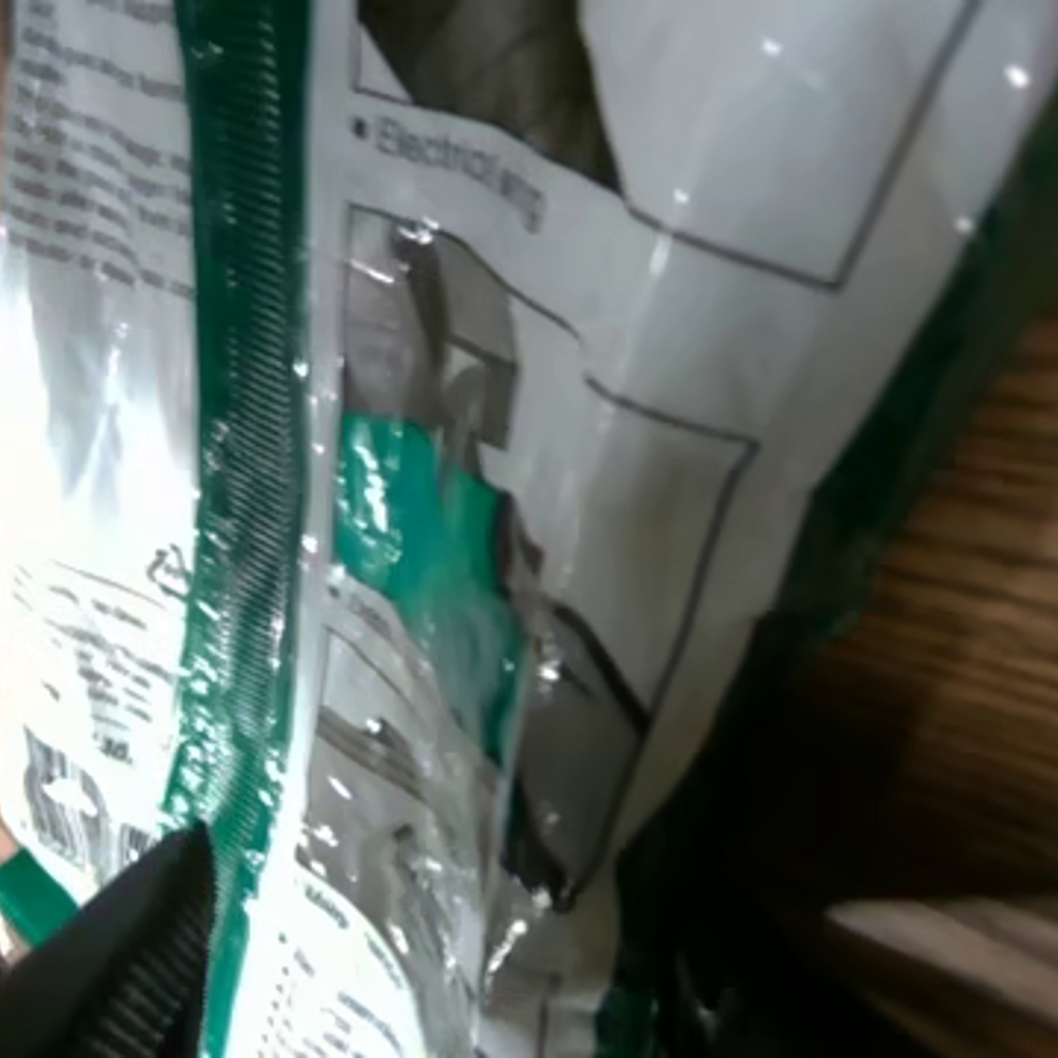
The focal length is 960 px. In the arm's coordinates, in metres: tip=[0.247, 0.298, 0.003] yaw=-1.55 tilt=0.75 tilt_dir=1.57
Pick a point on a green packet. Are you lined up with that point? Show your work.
Green packet: pixel (512, 298)
Going straight down, the gripper lands at: (433, 870)
Offset right in the picture ≈ 0.007 m
Offset up in the picture ≈ 0.058 m
Picture right, in the arm's axes = (cos(yaw), sin(yaw)) = (cos(-1.55), sin(-1.55)) = (0.021, -1.000)
Picture up, in the arm's axes = (-sin(yaw), cos(yaw)) = (1.000, 0.021)
Move = offset right * picture right + offset up * picture up = 0.007 * (0.021, -1.000) + 0.058 * (1.000, 0.021) = (0.058, -0.006) m
Goal = tip + move = (0.247, 0.298) + (0.058, -0.006) = (0.305, 0.292) m
Distance to move = sqrt(0.058^2 + (-0.006)^2) = 0.058 m
Lined up (within 0.02 m)? 0.058 >= 0.02, so no
